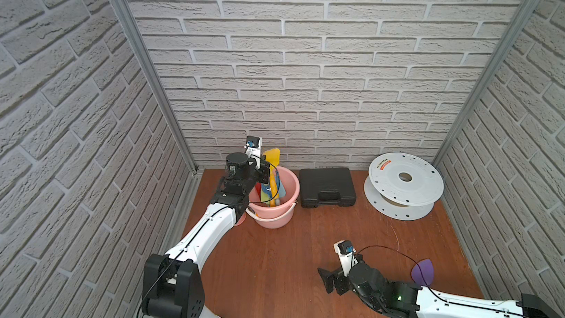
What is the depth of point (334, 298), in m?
0.85
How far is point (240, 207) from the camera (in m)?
0.62
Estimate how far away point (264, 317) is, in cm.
81.1
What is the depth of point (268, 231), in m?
1.01
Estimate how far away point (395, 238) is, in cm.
99.4
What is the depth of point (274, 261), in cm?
93.5
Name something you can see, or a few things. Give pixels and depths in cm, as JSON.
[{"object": "white empty filament spool", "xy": [405, 186], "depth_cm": 103.8}, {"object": "black plastic tool case", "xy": [335, 186], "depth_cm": 109.9}]
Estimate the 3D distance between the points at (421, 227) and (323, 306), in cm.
51.8
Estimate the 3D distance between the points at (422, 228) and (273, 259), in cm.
61.4
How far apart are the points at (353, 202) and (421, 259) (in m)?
0.33
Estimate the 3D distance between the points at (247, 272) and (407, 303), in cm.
55.1
